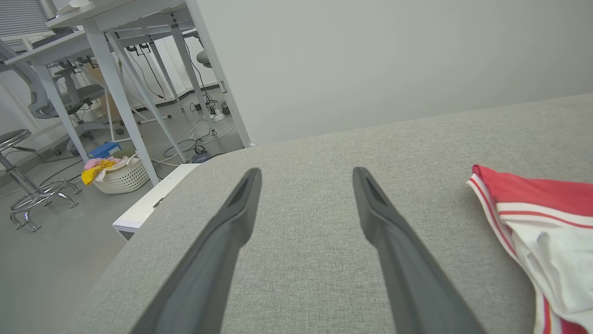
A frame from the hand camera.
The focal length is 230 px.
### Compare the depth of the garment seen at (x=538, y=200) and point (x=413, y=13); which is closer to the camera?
The garment seen at (x=538, y=200), by the look of it.

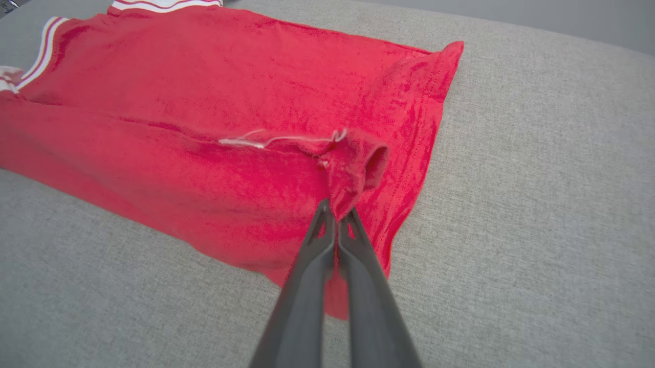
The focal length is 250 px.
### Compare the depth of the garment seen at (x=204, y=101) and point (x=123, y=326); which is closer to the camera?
Point (x=123, y=326), by the look of it.

